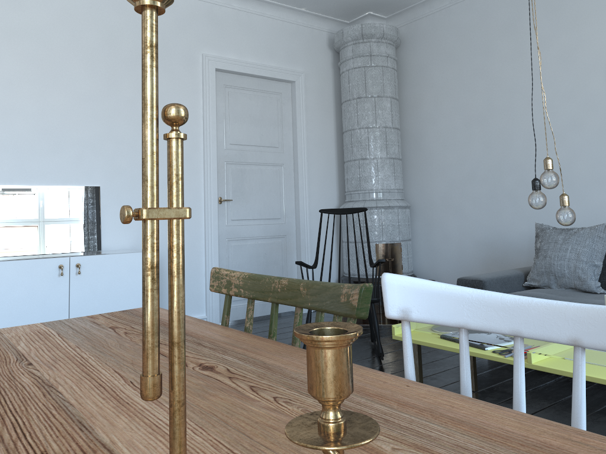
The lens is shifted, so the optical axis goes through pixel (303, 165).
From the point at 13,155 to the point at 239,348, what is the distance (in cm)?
357

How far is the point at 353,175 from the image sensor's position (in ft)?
17.4

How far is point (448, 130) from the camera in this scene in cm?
514

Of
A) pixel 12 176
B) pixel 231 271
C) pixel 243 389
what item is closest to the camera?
pixel 243 389

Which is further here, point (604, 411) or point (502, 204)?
point (502, 204)

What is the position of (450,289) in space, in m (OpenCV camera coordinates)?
(0.20, 0.17, 0.70)

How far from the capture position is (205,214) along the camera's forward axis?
4.63 m

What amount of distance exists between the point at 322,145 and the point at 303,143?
27cm

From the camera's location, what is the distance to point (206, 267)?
15.0 feet

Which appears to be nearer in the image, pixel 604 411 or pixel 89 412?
pixel 89 412

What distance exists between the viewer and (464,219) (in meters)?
4.96

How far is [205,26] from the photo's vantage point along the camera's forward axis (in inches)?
191

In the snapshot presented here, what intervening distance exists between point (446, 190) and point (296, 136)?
1.60 m

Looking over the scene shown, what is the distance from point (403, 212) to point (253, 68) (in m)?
2.06

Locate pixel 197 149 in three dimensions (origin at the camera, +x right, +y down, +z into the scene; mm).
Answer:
(-942, -135, 4674)

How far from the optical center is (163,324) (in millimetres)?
1072

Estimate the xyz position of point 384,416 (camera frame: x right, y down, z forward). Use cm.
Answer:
(8, 26, 54)

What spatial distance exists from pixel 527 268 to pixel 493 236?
0.74 m

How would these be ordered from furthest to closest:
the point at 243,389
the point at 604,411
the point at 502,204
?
the point at 502,204
the point at 604,411
the point at 243,389

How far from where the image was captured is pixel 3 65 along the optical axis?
12.5 ft

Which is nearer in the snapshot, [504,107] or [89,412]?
[89,412]

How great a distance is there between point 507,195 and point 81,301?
3531 mm

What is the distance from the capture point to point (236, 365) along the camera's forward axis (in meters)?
0.75
